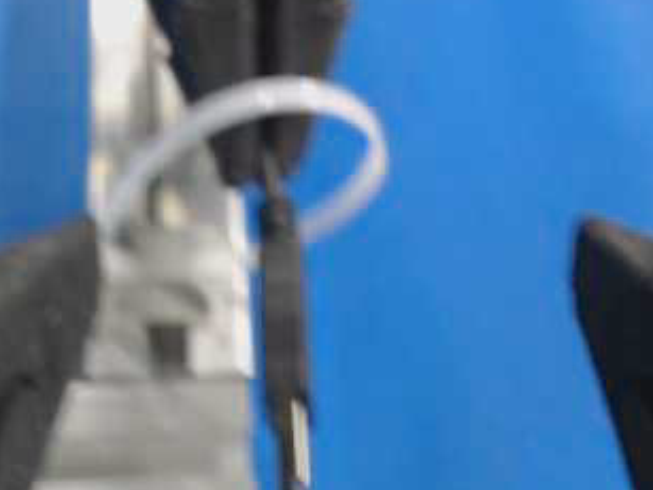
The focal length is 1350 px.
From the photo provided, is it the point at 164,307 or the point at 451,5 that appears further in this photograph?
the point at 451,5

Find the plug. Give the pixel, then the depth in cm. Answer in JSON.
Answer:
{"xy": [288, 403], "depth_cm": 19.9}

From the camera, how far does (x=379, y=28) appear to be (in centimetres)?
33.4

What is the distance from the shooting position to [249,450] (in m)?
0.239

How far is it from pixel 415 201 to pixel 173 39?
0.311 ft

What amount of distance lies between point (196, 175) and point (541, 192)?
0.087 metres

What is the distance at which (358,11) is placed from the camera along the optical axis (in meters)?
0.337

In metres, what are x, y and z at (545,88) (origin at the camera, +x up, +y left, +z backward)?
(0.038, -0.053, -0.328)

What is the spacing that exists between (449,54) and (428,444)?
0.106 m

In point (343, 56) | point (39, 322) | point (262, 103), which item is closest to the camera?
point (39, 322)

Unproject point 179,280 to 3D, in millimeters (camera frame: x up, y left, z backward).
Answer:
(-6, 27, -248)

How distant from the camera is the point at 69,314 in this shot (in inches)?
5.68

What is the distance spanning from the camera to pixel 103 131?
0.878ft

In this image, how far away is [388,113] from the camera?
0.318 metres

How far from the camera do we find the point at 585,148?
31.8 cm

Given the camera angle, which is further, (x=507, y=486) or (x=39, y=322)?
(x=507, y=486)

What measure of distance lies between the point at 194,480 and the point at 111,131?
0.245 ft

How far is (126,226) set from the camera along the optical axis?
249 mm
